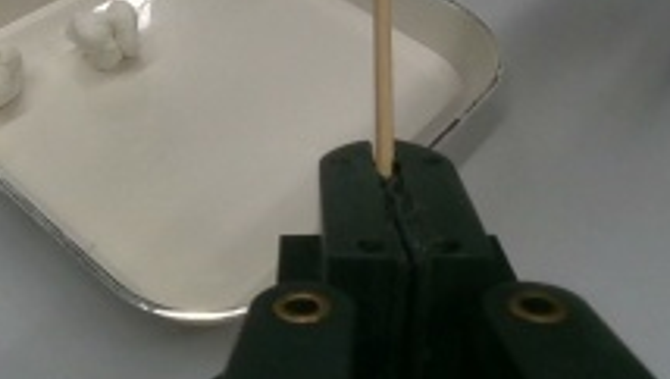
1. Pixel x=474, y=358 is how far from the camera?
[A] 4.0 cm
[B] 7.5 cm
B
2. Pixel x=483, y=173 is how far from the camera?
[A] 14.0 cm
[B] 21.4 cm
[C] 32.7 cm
B
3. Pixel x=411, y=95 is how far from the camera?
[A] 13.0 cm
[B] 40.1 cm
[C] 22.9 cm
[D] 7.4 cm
C
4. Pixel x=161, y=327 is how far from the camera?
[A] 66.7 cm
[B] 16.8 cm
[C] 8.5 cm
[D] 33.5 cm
B
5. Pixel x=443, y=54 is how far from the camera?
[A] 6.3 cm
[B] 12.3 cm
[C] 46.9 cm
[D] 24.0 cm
D
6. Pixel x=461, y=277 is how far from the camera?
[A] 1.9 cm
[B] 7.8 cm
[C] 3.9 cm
B
